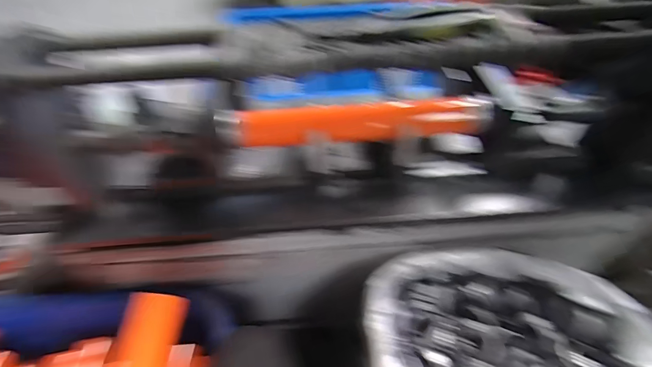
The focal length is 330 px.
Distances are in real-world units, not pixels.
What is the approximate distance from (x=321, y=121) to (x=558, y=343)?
0.531 m

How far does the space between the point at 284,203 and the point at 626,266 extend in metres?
1.052

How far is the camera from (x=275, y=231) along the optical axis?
0.623m

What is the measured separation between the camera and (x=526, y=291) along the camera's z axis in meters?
0.571

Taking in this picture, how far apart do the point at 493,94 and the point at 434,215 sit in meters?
0.204

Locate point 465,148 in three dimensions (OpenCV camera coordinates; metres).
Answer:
(0.252, -0.063, 0.595)

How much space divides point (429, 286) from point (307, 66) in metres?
0.432

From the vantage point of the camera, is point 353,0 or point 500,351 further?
point 353,0

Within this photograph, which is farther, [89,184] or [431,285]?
[431,285]

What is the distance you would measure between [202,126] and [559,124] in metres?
0.583

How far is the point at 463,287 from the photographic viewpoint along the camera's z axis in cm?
58.9

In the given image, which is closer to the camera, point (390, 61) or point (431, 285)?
point (390, 61)

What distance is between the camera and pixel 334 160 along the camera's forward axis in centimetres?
55.0

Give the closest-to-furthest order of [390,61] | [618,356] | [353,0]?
[390,61]
[618,356]
[353,0]

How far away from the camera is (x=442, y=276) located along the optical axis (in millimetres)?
586

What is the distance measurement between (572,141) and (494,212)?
0.215m

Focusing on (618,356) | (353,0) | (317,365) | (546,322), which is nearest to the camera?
(618,356)

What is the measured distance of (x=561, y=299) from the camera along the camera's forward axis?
0.557 metres

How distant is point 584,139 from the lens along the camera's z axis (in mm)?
605

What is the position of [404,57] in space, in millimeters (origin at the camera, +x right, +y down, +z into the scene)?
(88, -140, 369)

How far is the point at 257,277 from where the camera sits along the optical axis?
0.665 meters

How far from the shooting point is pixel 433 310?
0.560 m

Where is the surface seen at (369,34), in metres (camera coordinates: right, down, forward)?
(0.051, -0.173, 0.383)
